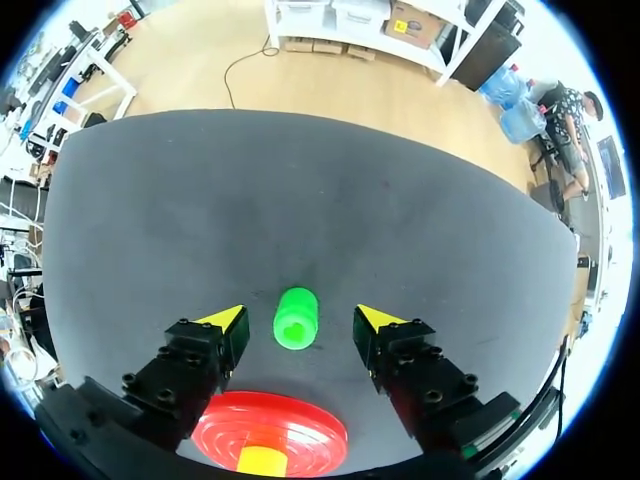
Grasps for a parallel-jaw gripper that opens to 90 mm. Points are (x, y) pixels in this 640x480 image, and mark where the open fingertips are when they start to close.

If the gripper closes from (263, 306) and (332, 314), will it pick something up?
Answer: Yes

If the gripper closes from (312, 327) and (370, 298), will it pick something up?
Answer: No

